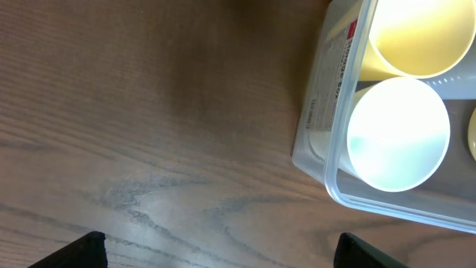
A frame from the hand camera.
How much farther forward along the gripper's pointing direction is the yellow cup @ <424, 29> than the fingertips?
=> Still 15 centimeters.
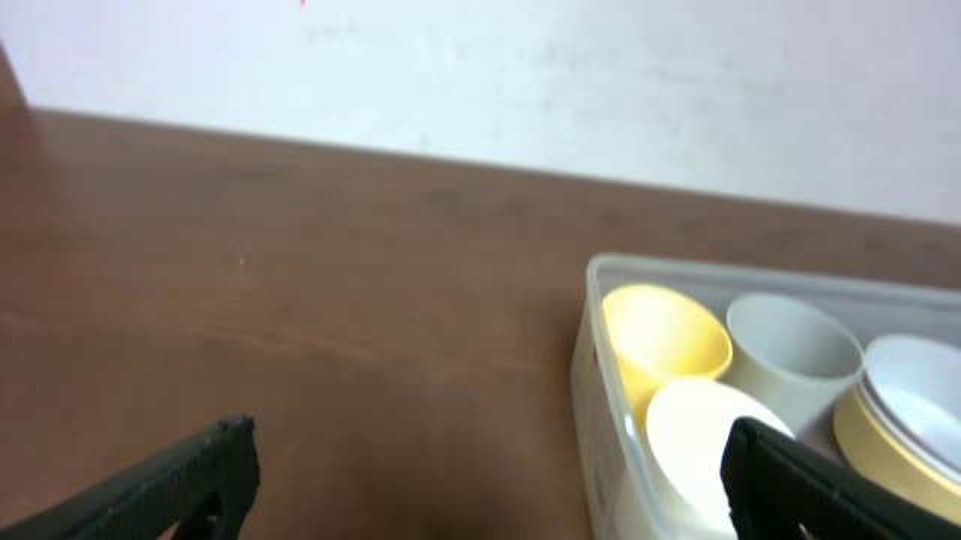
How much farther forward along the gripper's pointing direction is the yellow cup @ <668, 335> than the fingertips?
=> Still 19 centimeters.
